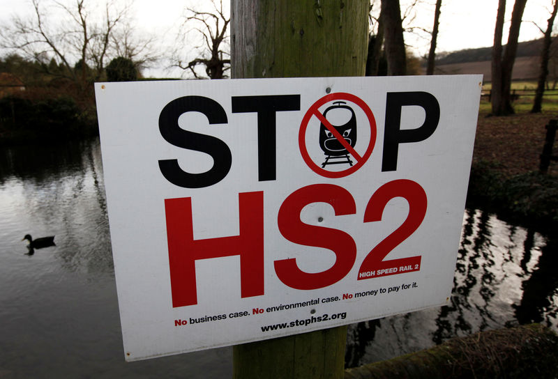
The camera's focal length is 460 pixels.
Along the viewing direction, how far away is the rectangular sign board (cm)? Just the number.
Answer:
73.6
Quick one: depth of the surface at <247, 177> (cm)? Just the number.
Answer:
71.4
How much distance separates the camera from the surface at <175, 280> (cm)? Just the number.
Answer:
72.7
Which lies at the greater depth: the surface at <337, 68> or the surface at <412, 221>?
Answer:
surface at <412, 221>
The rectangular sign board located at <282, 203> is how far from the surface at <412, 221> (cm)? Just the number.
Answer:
24.6
